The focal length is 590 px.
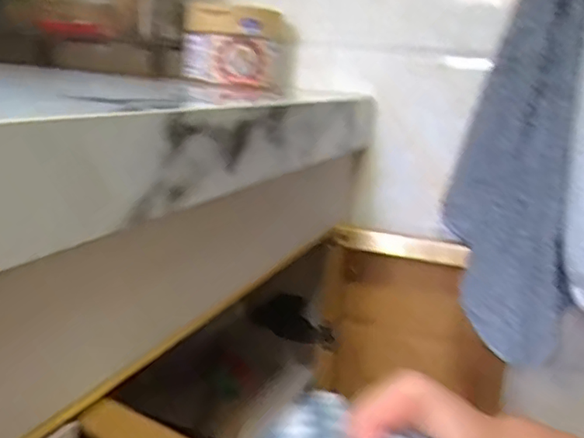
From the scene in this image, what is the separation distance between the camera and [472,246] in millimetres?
554

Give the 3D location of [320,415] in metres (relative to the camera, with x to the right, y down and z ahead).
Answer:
(0.011, 0.074, 0.225)

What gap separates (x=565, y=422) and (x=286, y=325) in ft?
1.009

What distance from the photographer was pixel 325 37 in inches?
24.90

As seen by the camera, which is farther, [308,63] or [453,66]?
[308,63]

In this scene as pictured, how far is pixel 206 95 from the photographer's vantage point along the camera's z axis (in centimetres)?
57.2

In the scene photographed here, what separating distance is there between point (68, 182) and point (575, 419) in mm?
551

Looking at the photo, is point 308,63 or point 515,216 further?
point 308,63

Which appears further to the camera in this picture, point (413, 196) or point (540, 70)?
point (413, 196)

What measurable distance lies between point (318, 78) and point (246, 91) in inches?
3.61

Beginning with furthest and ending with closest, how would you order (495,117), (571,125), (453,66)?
1. (453,66)
2. (495,117)
3. (571,125)

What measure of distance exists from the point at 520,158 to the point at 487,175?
0.035 metres

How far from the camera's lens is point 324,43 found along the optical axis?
632mm

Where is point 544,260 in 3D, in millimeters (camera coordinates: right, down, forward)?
(215, 36, 494)

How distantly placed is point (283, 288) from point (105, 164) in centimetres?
43.6

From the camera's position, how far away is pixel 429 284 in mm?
622

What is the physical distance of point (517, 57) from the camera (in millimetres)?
507

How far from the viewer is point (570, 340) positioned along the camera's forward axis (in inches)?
22.45

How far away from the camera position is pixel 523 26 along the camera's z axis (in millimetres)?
509

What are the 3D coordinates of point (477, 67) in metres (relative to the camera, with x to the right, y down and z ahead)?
(0.181, -0.147, 0.557)

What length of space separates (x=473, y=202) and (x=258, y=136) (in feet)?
0.836

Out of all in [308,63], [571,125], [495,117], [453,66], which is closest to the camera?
[571,125]

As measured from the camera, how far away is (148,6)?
0.571 m
